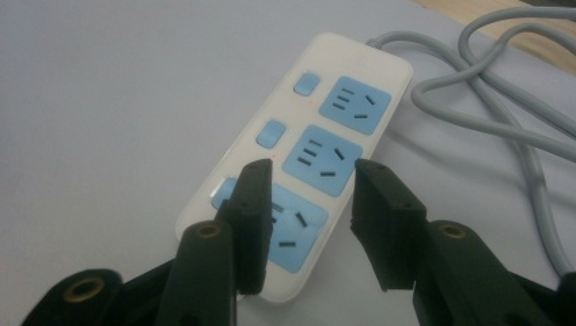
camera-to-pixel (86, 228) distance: 17.6 cm
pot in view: False
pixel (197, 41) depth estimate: 24.5 cm
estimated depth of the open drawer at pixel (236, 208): No open drawer in view
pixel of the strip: (353, 67)
